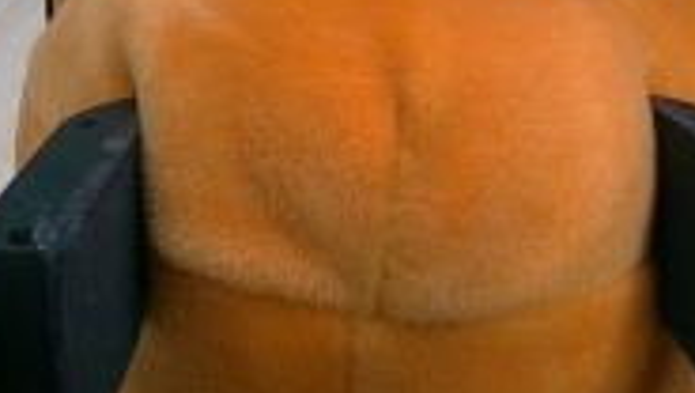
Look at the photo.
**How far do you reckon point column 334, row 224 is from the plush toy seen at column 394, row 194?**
about 0.6 centimetres

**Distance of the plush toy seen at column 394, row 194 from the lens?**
about 7.6 centimetres

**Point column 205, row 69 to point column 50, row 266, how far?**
about 2.6 centimetres

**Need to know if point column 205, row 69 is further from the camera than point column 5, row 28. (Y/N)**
N

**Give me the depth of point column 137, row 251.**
about 8.4 centimetres

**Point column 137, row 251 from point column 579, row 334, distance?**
about 4.4 centimetres

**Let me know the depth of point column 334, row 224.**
about 7.8 centimetres

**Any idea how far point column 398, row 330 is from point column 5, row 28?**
about 19.3 centimetres

